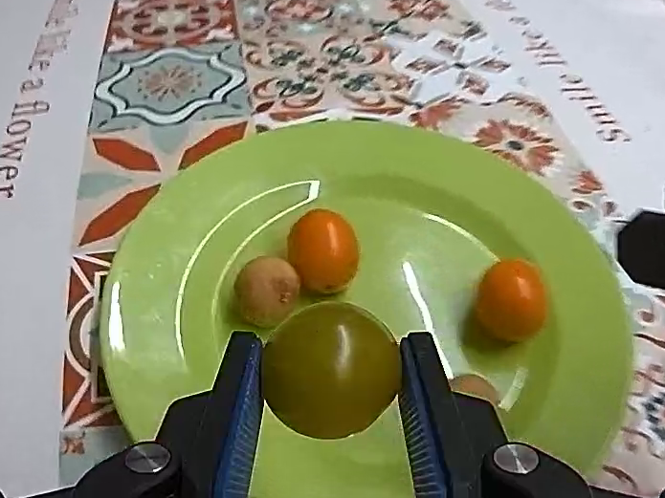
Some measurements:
How wide does the hand have to open to take the green fruit at pixel 334,362?
1: 5.3 cm 2: 3.8 cm 3: 2.7 cm
Answer:
3
What is the direct line distance between the patterned runner at pixel 270,0 and the green fruit at pixel 334,362?
1: 68.0 cm 2: 13.2 cm 3: 22.7 cm 4: 39.3 cm
Answer:
4
Is the green plate at pixel 434,207 nearer to the camera than the patterned runner at pixel 270,0, or the other way round?
1: the patterned runner 2: the green plate
Answer:
2
